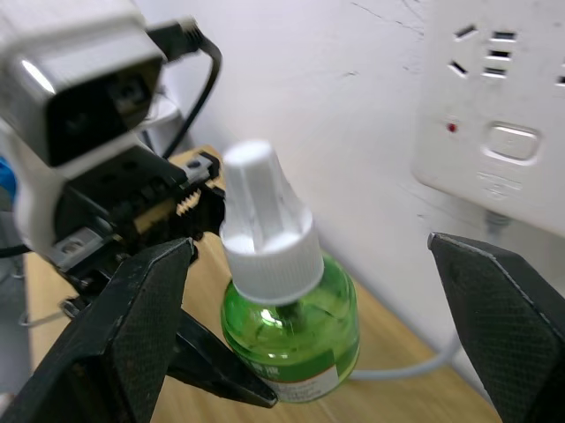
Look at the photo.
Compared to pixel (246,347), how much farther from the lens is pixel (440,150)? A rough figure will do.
0.06 m
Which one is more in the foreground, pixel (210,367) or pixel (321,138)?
Pixel (210,367)
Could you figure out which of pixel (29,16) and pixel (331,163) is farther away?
Pixel (331,163)
